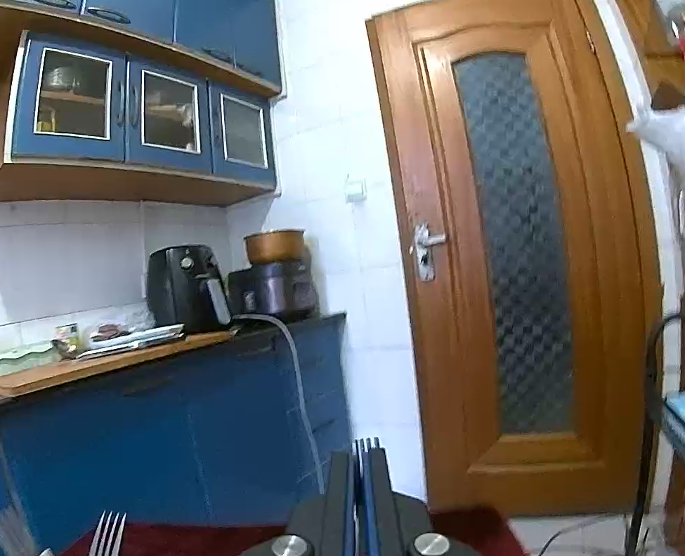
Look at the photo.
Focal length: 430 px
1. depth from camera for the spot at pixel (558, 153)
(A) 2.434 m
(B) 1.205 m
B
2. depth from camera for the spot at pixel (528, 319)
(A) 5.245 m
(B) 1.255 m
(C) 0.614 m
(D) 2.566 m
B
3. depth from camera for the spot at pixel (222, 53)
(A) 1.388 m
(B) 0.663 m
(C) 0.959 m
A
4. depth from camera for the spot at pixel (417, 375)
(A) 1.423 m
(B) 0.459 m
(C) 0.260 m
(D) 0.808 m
A
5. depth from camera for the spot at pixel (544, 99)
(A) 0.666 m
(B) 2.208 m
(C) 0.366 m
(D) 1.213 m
D
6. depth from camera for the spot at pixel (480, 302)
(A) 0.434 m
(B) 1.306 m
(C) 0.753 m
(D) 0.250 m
B
